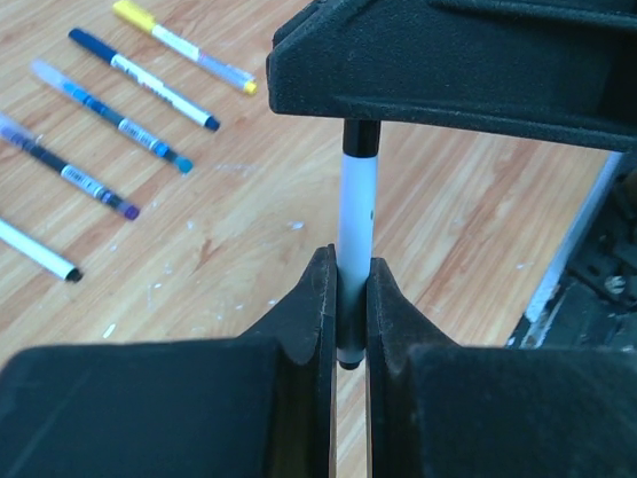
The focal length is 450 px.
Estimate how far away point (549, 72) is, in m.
0.092
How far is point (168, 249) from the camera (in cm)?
30.2
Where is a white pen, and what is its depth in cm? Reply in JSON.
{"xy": [97, 47], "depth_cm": 34.7}
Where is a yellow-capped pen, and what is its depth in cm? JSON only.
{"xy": [127, 10], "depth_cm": 36.6}
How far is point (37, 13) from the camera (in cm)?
36.1
